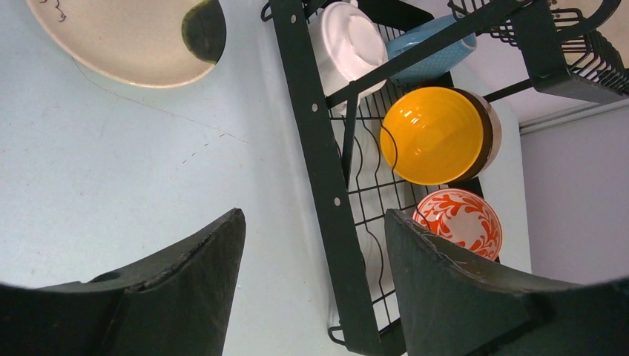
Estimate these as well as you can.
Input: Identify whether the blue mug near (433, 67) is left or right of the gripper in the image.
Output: right
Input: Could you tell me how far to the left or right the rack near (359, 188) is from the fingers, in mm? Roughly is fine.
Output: right 54
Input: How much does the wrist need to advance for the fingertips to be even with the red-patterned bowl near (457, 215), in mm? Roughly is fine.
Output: 161
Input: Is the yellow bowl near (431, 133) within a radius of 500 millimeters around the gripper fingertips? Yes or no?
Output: Yes
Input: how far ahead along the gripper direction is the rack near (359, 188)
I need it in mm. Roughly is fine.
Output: 151
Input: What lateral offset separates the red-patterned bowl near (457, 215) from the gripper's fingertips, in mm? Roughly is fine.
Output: right 200
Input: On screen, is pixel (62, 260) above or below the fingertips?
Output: Below
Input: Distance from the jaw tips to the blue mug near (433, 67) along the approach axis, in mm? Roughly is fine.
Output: 303
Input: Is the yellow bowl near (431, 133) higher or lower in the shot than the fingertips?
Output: Higher
